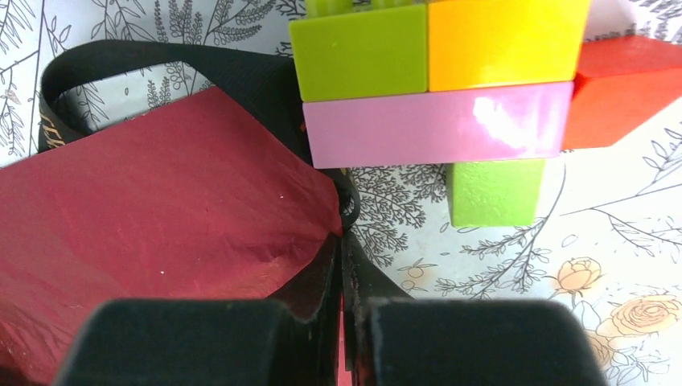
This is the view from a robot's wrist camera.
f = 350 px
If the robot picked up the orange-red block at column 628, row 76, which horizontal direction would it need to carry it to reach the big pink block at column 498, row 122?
Left
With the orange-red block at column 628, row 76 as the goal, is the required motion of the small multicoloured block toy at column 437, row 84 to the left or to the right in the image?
Right
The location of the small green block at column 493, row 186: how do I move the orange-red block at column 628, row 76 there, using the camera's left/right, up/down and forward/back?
Left: 0.018 meters, down: 0.023 meters and forward: 0.026 meters
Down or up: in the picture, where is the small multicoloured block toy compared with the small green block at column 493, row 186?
Up
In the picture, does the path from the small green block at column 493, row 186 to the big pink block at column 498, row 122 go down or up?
Up
